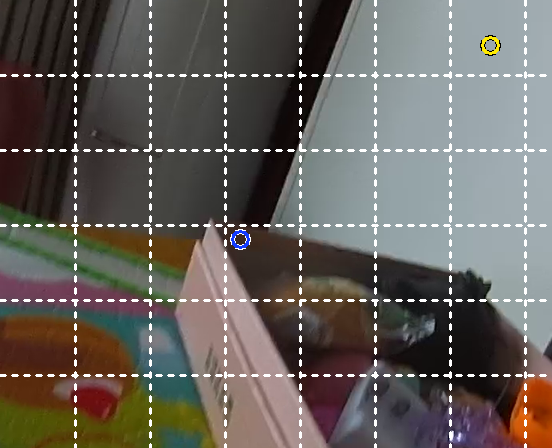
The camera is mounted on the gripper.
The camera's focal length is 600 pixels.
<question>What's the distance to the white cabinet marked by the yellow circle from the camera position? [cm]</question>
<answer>Close to 54.0 cm.</answer>
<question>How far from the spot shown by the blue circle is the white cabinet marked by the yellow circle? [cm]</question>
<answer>Just about 35.3 cm.</answer>
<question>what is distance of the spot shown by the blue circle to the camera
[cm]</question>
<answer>Depth: 34.3 cm.</answer>
